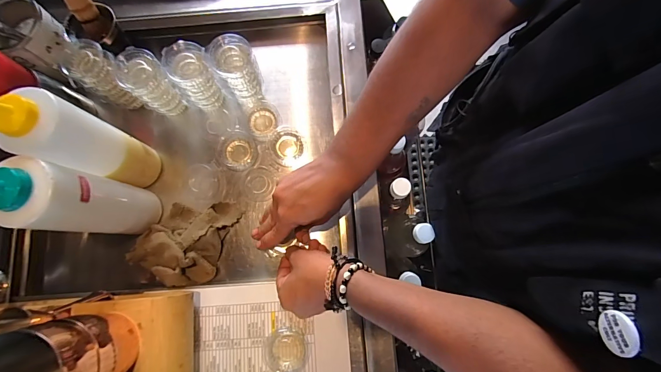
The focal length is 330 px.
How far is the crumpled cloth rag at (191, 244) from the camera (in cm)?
48.3
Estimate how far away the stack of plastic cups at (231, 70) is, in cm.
48.6
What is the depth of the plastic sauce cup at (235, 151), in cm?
51.5
